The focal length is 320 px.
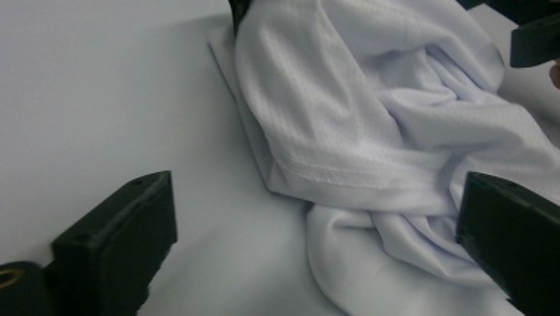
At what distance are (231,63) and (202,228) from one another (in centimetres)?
10.4

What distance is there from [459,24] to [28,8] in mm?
225

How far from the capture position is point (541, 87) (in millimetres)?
320

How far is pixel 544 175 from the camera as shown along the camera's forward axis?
0.128 m

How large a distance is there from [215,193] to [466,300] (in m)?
0.119

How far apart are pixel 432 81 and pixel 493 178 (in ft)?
0.273

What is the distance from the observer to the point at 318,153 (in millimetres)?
119

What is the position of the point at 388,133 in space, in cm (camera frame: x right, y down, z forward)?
(4.7, -1.1, 13.8)

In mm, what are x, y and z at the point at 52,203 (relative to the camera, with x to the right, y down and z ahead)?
(-80, 16, 113)

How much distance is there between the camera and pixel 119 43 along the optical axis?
0.570 ft

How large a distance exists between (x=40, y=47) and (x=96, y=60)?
24 millimetres

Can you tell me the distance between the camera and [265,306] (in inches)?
4.42

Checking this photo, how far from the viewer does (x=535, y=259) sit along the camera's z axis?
66mm

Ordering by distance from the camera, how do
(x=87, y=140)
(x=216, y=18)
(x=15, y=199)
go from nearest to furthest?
(x=15, y=199)
(x=87, y=140)
(x=216, y=18)

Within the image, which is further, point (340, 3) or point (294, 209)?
point (294, 209)

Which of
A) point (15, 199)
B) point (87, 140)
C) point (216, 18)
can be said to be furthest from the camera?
point (216, 18)

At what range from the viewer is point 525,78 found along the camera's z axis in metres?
0.322

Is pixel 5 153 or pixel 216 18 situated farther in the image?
pixel 216 18

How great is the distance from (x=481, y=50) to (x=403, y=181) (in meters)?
0.101

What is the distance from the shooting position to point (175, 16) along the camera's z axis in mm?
204

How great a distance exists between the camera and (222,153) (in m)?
0.148

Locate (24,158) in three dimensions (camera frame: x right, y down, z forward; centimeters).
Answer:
(-9.5, 0.0, 12.0)

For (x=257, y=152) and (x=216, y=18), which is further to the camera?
(x=216, y=18)
